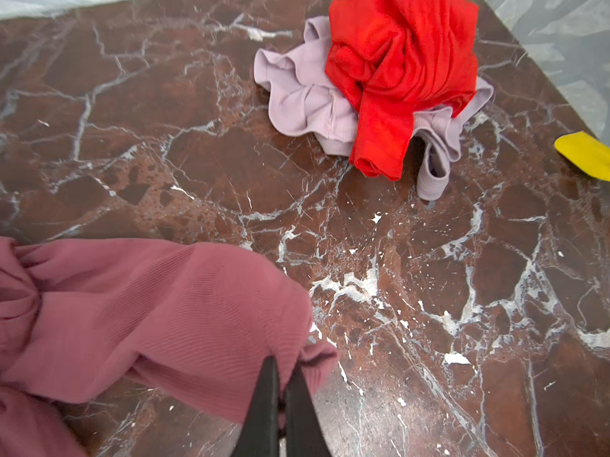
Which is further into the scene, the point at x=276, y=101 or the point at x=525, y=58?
The point at x=525, y=58

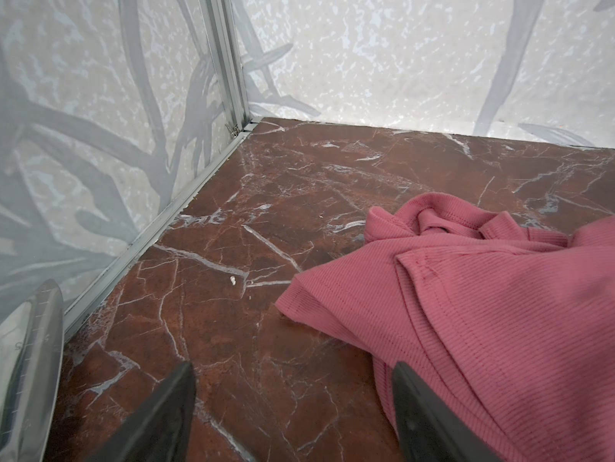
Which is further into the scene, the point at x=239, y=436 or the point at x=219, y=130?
The point at x=219, y=130

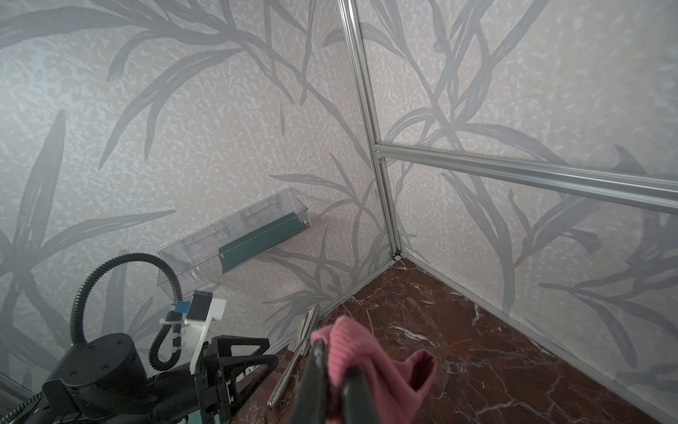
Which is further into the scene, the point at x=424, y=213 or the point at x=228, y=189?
The point at x=424, y=213

